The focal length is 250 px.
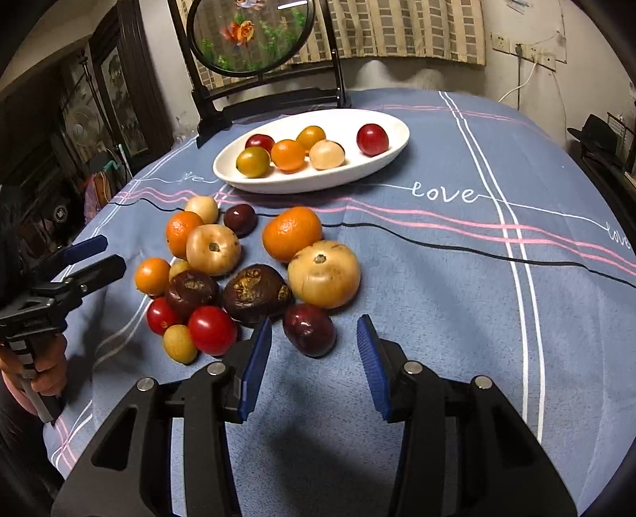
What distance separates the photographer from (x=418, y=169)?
0.239 meters

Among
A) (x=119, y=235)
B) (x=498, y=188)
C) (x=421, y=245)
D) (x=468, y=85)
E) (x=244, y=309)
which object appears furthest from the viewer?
(x=468, y=85)

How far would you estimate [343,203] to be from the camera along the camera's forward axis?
0.728 ft

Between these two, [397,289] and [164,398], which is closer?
[164,398]

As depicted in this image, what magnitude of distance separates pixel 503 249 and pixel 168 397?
21.8cm

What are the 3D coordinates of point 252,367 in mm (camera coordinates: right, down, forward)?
(-23, 39, 81)

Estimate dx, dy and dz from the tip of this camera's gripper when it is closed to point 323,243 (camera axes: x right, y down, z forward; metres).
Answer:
(0.004, -0.046, 0.027)

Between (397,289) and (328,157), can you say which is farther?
(328,157)

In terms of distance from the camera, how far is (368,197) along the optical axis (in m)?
0.224

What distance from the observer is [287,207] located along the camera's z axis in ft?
0.780

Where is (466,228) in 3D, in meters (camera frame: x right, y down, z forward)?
(0.122, -0.025, 0.168)

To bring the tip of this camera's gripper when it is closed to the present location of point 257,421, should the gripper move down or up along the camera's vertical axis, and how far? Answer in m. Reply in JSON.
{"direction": "down", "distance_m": 0.053}

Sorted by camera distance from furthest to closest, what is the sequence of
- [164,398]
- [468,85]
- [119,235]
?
[468,85]
[119,235]
[164,398]

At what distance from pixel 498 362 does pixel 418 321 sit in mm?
58

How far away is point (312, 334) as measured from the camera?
0.122m

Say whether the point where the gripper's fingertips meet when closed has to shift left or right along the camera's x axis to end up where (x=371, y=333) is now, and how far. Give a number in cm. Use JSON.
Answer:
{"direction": "right", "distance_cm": 2.4}

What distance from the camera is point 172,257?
230 mm

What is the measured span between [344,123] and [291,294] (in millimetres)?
305

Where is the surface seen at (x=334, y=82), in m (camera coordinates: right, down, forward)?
(0.091, -0.810, 0.906)

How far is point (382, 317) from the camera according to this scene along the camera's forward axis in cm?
14.0

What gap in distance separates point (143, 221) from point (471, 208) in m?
0.401

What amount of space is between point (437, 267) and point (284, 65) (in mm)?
1054

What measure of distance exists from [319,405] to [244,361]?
58mm

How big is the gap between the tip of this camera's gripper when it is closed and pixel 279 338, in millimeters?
32

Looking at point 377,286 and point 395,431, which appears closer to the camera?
point 395,431

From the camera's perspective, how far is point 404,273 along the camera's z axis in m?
0.154

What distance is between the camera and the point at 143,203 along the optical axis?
330 millimetres
